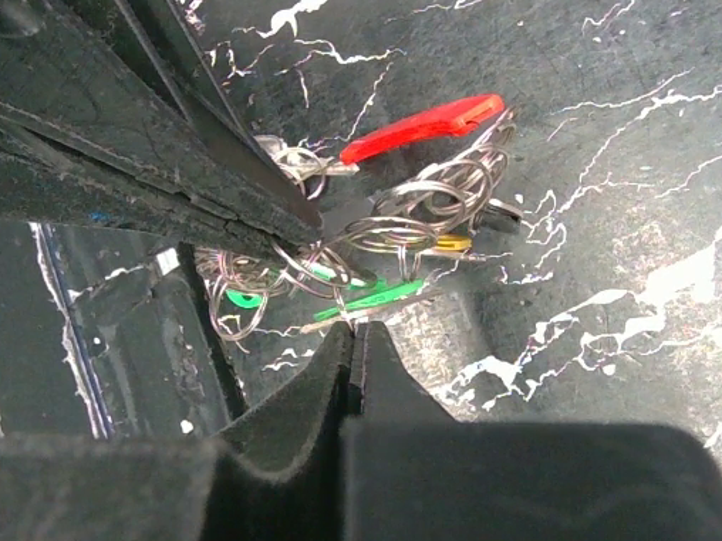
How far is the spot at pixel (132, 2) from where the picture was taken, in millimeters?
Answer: It's roughly 130 mm from the lens.
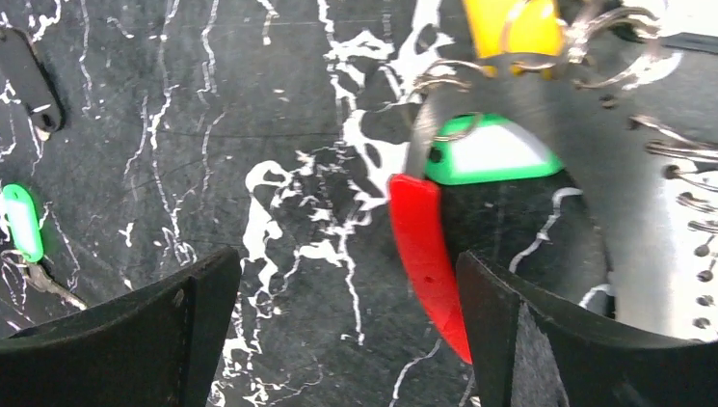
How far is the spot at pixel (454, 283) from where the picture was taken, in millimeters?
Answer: It's roughly 152 mm from the lens.
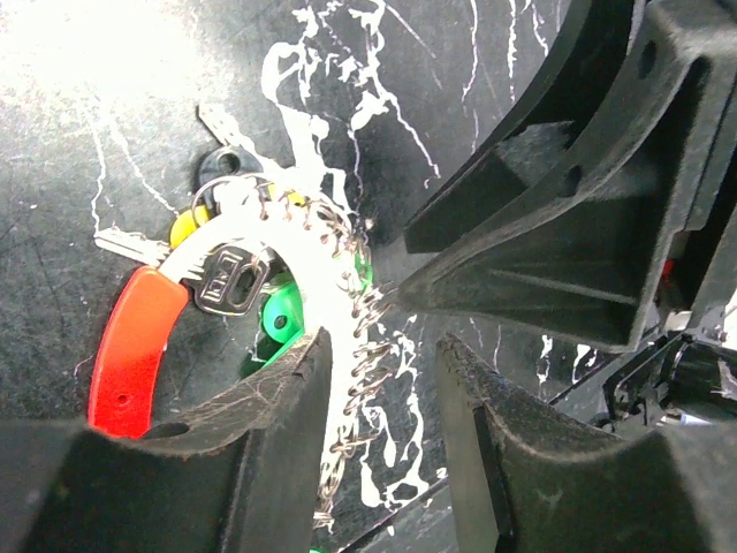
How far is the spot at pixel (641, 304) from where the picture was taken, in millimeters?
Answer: It's roughly 144 mm from the lens.
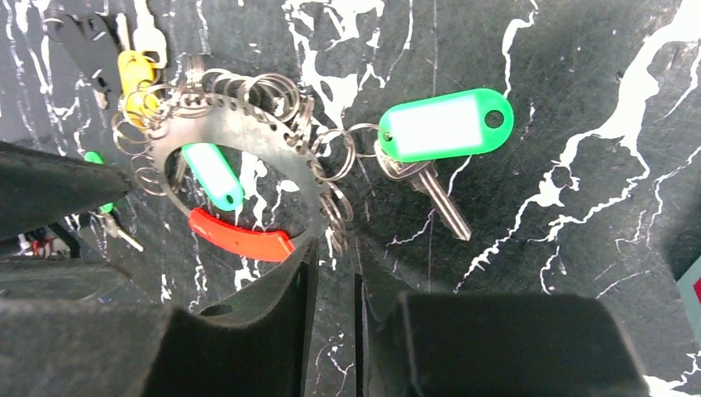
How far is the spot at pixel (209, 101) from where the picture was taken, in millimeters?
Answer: It's roughly 183 mm from the lens.
